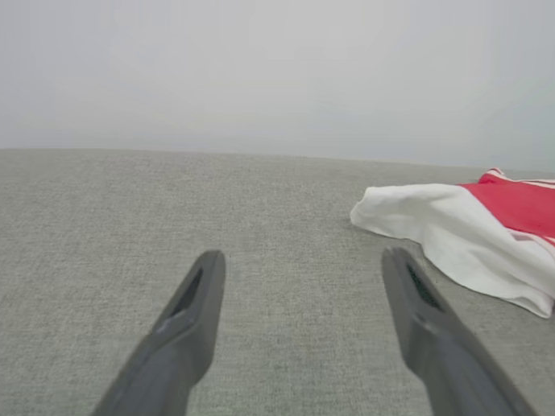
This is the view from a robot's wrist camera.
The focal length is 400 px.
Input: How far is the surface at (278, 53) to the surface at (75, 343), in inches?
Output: roughly 13.8 in
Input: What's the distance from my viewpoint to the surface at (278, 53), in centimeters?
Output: Around 43.2 cm.
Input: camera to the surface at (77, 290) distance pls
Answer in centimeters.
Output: It's 21.3 cm away.
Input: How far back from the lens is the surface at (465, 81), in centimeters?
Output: Its depth is about 46.2 cm.
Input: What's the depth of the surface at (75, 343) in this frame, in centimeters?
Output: Approximately 18.6 cm.
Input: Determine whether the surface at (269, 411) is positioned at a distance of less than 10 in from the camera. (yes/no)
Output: yes
